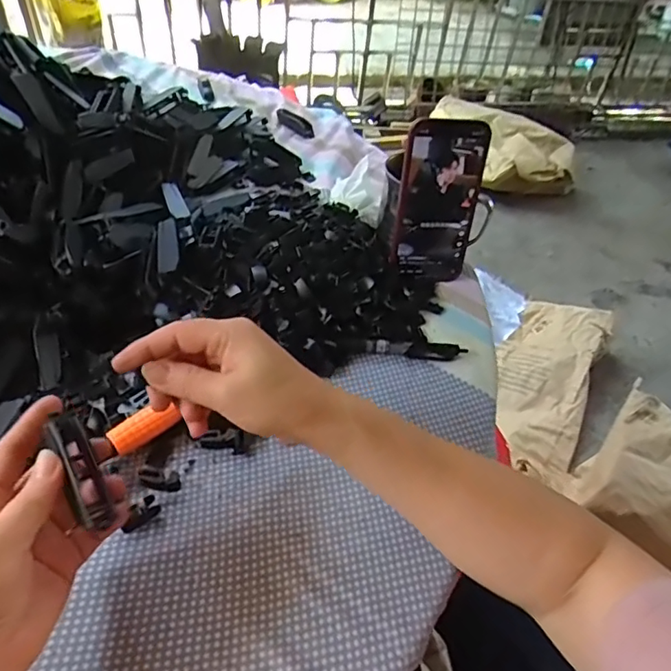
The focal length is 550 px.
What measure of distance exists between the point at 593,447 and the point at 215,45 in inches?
85.03

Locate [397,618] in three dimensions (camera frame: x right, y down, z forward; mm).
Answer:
(38, 174, 336)

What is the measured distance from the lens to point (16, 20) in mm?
2238

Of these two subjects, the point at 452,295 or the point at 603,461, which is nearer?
the point at 452,295

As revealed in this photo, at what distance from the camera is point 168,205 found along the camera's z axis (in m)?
0.568

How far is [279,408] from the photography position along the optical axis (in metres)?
0.310

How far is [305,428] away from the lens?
12.33 inches

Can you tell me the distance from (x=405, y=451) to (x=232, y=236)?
295mm

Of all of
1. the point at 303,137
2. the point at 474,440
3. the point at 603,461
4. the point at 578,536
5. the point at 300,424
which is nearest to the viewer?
the point at 300,424

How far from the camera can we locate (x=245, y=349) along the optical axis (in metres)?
0.312

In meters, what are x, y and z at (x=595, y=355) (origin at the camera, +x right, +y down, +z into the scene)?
(0.771, 0.060, 1.624)

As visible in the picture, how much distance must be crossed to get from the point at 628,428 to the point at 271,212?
102.2cm

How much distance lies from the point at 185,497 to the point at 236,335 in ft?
0.445

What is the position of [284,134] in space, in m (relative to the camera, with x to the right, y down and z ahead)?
(-0.075, -0.295, 0.802)

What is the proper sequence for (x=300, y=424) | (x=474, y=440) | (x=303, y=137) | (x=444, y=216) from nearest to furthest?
(x=300, y=424)
(x=474, y=440)
(x=444, y=216)
(x=303, y=137)

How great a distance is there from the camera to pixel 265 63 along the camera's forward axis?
2.422 meters

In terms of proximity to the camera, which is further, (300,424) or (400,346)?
(400,346)

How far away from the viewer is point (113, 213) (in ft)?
1.845

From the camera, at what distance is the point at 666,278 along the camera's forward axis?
84.88 inches

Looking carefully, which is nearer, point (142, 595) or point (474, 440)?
point (142, 595)

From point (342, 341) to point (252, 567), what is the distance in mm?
203

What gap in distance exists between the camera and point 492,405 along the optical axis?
1.529ft

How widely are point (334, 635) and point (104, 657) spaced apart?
131mm
